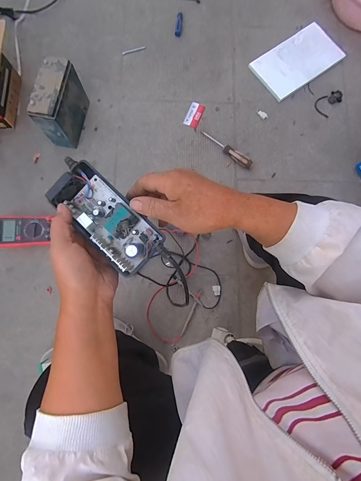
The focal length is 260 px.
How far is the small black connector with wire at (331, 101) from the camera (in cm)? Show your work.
Opposite edges: (339, 90), (319, 114)
Physical size across the line of sight: about 10.9 cm
Size in the image = sqrt((339 - 319)^2 + (114 - 90)^2) = 31 px
Distance = focal length * physical size / size in the image = 260 * 10.9 / 31 = 91.4 cm
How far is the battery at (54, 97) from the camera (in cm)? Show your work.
Opposite edges: (69, 60), (49, 140)
Physical size across the line of sight: about 24.7 cm
Size in the image = sqrt((69 - 49)^2 + (140 - 60)^2) = 82 px
Distance = focal length * physical size / size in the image = 260 * 24.7 / 82 = 78.3 cm
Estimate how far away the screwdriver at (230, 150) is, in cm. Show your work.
Opposite edges: (202, 131), (251, 168)
Physical size across the line of sight: about 20.2 cm
Size in the image = sqrt((251 - 202)^2 + (168 - 131)^2) = 61 px
Distance = focal length * physical size / size in the image = 260 * 20.2 / 61 = 86.1 cm
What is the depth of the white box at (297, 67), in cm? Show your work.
Opposite edges: (262, 84), (331, 38)
Physical size across the line of sight: about 29.0 cm
Size in the image = sqrt((331 - 262)^2 + (84 - 38)^2) = 83 px
Distance = focal length * physical size / size in the image = 260 * 29.0 / 83 = 90.8 cm
